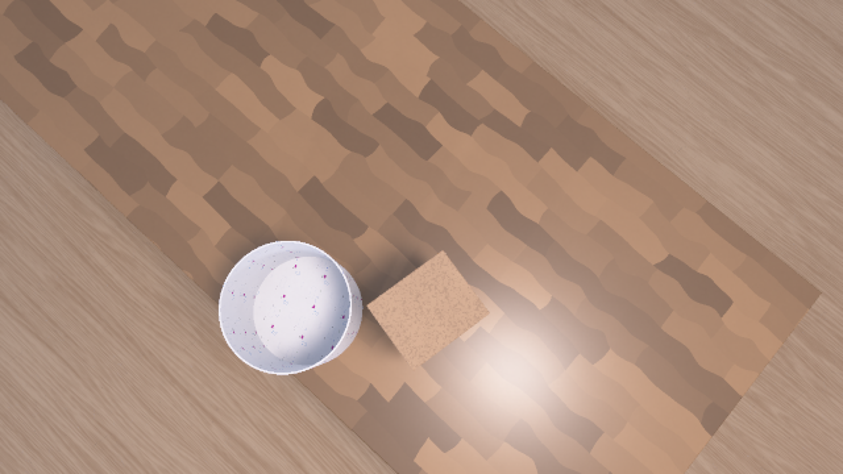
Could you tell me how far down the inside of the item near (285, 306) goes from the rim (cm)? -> 16
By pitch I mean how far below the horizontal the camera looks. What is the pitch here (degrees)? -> 80
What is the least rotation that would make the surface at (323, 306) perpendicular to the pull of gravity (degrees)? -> 0
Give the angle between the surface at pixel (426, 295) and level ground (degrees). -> 0
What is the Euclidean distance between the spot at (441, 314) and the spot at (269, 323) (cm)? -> 37
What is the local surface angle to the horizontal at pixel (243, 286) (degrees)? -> 90
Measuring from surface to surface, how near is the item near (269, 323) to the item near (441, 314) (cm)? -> 3
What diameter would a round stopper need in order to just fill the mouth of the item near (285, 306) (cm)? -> 19
